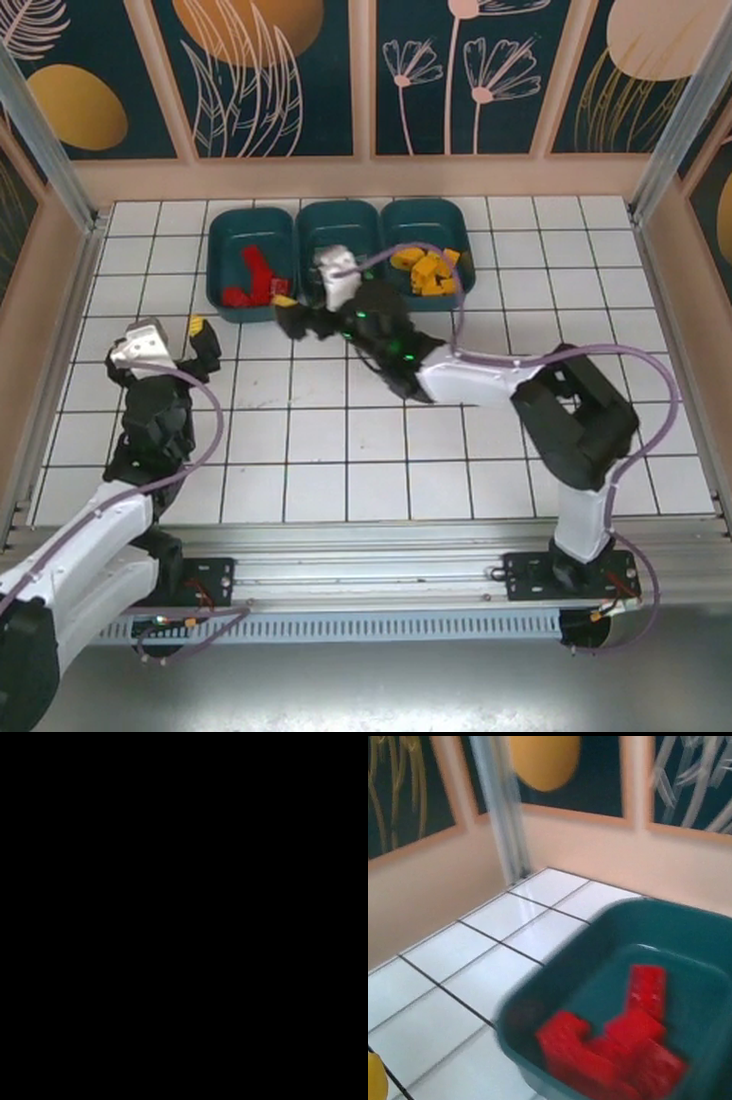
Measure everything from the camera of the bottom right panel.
L/R of the red tub located at (700, 962) w.r.t. gripper: right
lateral move to align with the red legos located at (619, 1047) (inches; count left as positive): -1.9
the red tub located at (700, 962) distance from viewpoint (inches): 16.1
the red legos located at (619, 1047) offset from the gripper tips along pointing direction (inches): 6.5
